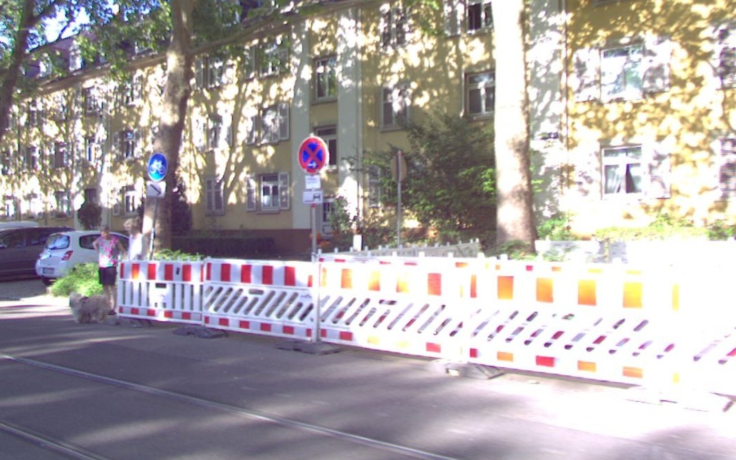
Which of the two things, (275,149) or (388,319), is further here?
(275,149)

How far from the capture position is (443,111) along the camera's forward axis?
82.6ft

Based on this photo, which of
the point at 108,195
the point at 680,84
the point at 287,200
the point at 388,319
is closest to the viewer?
the point at 388,319

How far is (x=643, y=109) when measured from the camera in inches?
822

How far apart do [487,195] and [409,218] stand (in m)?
3.43

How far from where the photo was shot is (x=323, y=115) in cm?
2814

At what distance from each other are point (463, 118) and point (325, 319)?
12.5 metres

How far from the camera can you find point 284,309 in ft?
41.5

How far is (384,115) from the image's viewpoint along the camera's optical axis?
2665 cm

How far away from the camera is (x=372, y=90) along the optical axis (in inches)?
1057

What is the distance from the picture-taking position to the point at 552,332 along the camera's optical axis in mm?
8224

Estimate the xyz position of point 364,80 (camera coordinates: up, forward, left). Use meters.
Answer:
(5.69, 27.10, 0.21)

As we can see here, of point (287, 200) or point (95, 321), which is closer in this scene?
point (95, 321)

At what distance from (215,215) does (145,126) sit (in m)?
7.08

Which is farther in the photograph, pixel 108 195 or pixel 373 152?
pixel 108 195

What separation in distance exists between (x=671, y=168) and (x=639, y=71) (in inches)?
118

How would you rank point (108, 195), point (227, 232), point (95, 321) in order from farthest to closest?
point (108, 195) > point (227, 232) > point (95, 321)

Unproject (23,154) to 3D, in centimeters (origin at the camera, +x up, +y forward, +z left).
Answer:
(470, 4239, 2221)

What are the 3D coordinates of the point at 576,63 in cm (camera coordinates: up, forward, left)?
(493, 2175, -627)

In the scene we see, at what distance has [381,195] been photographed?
26.7 m

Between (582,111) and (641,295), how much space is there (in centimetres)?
1638

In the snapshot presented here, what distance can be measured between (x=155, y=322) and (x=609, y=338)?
6.79 metres

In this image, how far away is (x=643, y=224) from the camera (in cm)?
1880
